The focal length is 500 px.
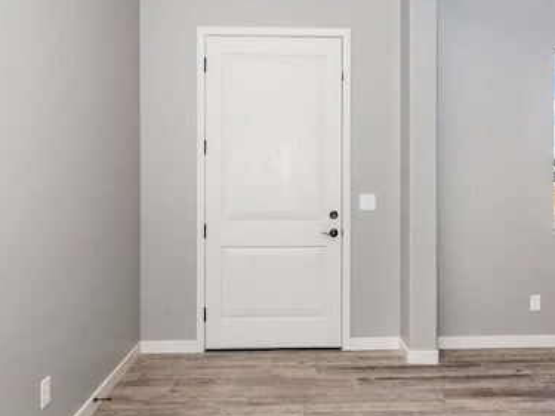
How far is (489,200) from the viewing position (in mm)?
3614

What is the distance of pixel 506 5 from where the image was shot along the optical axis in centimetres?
355

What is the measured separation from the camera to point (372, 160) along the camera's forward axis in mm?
3590

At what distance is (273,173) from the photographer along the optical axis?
3596 mm

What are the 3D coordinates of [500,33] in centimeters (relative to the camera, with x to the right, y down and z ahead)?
(165, -129, 356)

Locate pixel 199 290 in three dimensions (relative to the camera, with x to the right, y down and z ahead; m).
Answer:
(-0.56, 0.60, 3.64)

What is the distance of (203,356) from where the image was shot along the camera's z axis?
11.8 feet

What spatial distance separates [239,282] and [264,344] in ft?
1.60

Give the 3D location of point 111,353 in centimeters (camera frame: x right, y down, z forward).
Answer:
(-99, 87, 306)

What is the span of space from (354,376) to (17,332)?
6.52 ft

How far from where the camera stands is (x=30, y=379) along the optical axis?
210 cm

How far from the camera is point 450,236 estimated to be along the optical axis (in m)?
3.62

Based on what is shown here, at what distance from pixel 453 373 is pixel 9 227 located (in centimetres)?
268

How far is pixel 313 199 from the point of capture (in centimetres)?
361

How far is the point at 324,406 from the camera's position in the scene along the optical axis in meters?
2.76

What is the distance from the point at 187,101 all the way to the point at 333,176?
1186 mm

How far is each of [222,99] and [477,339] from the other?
2570mm

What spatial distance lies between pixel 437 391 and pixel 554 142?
2.07m
